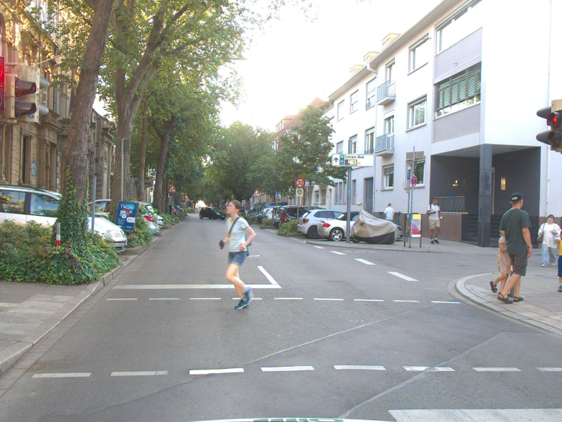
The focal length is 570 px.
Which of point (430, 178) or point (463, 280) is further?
point (430, 178)

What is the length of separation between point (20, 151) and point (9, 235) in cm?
1712

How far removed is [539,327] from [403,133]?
2580 cm

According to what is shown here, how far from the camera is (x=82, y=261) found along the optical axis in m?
10.1

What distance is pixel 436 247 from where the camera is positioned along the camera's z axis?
21.8 m

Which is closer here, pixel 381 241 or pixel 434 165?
pixel 381 241

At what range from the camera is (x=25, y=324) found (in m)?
6.76

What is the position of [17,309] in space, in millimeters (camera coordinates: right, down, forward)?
(-3529, 1260, 7521)

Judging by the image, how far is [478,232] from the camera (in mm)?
25402

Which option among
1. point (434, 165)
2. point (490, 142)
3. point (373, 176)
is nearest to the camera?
point (490, 142)

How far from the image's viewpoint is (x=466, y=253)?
19752mm

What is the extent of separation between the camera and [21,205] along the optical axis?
13.7 m

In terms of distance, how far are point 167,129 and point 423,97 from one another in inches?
617

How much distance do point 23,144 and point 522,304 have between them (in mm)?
23900

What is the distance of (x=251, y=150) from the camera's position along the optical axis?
64.5 meters

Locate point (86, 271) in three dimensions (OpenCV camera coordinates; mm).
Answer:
(-3475, 1028, 10057)

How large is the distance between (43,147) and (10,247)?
2095 cm

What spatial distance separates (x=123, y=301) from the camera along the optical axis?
8817 millimetres

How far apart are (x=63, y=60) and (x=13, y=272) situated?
406cm

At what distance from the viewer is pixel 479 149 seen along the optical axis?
2629 centimetres

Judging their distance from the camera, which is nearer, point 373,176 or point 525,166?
point 525,166

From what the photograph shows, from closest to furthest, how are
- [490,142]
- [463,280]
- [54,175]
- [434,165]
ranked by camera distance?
[463,280], [490,142], [434,165], [54,175]

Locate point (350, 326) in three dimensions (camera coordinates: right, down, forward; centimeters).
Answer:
(89, 140, 724)
